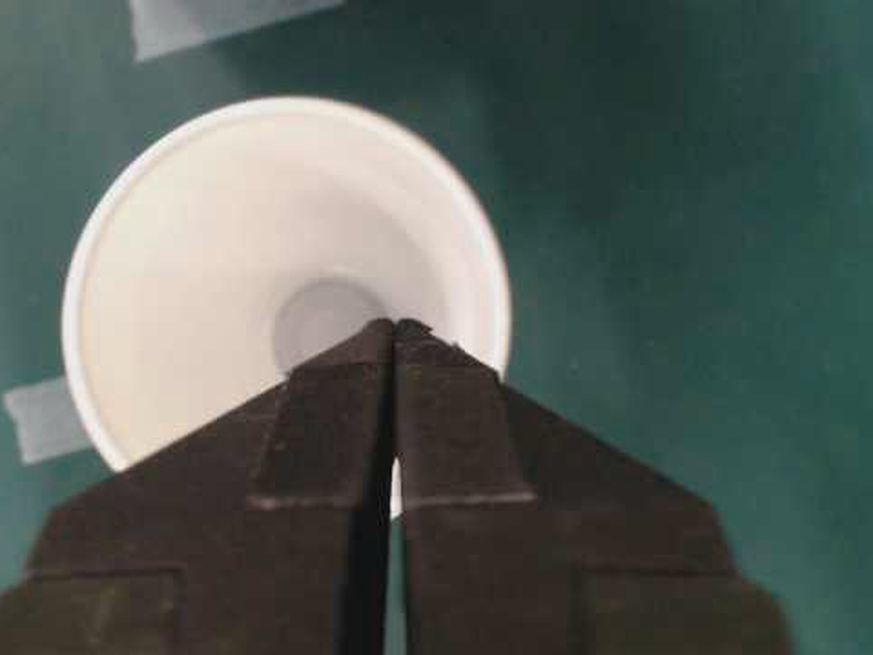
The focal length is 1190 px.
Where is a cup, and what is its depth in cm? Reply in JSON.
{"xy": [230, 259], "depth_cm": 25.5}
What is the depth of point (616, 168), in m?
0.282
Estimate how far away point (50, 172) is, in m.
0.288
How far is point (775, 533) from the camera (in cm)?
27.5
